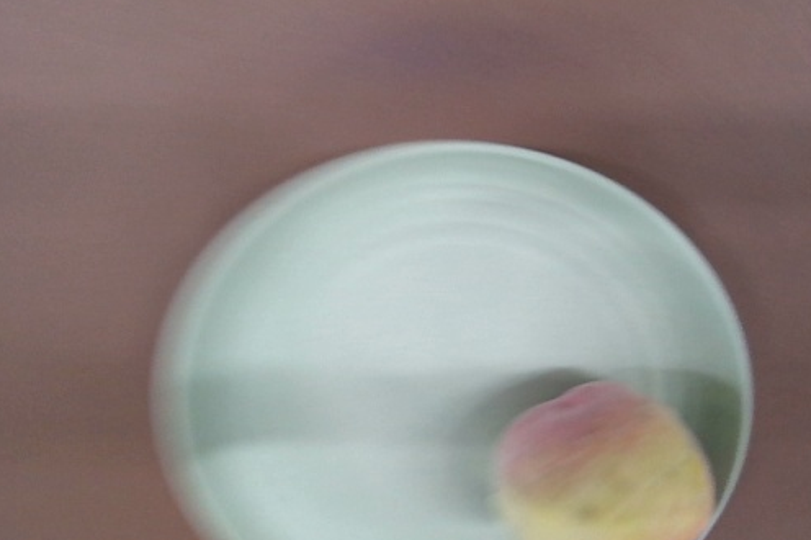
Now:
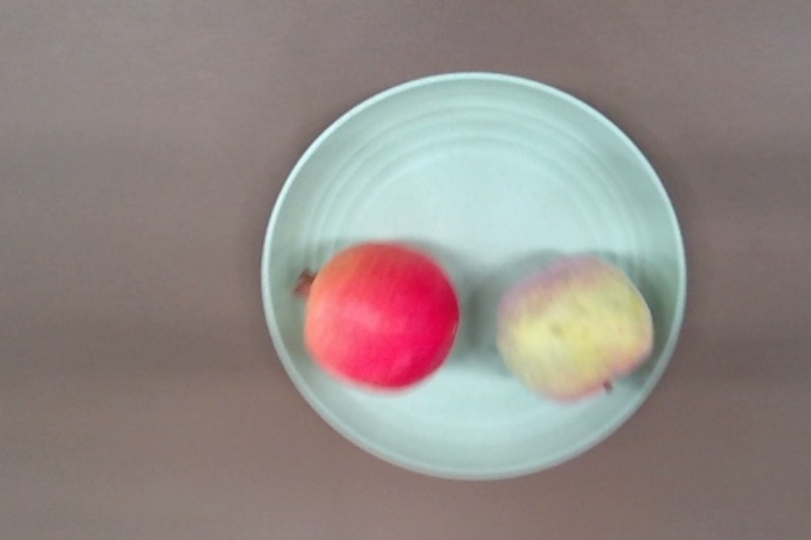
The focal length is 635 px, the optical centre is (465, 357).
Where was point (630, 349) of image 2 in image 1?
[687, 530]
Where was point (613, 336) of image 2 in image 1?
[665, 516]
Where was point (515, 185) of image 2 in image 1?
[516, 286]
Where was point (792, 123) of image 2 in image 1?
out of view
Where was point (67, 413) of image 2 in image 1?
out of view
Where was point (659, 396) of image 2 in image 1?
out of view
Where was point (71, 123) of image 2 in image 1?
out of view
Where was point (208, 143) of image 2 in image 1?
[76, 229]
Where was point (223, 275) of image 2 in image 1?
[109, 405]
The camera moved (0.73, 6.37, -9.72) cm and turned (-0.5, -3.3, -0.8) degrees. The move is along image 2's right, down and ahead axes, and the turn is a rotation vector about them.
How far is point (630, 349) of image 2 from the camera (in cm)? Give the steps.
In image 1: (687, 530)
Lens distortion: small
Without the rotation = (687, 530) rotated by (0.5, 3.3, 0.8) degrees = (726, 531)
Disparity in y = 531 - 349 = 182 px
Pixels from centre = 531 - 357 = 174 px
Depth = (focal length * move down - pixels from centre * move ahead) / disparity = (635 * 6.37 - 174 * (-9.72)) / 182 = (4044.95 - (-1691.28)) / 182 = 5736.23 / 182 = 31.5 cm
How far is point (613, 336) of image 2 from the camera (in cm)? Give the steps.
In image 1: (665, 516)
Lens distortion: small
Without the rotation = (665, 516) rotated by (0.5, 3.3, 0.8) degrees = (703, 516)
Disparity in y = 516 - 336 = 180 px
Pixels from centre = 516 - 357 = 159 px
Depth = (focal length * move down - pixels from centre * move ahead) / disparity = (635 * 6.37 - 159 * (-9.72)) / 180 = (4044.95 - (-1545.48)) / 180 = 5590.43 / 180 = 31.1 cm
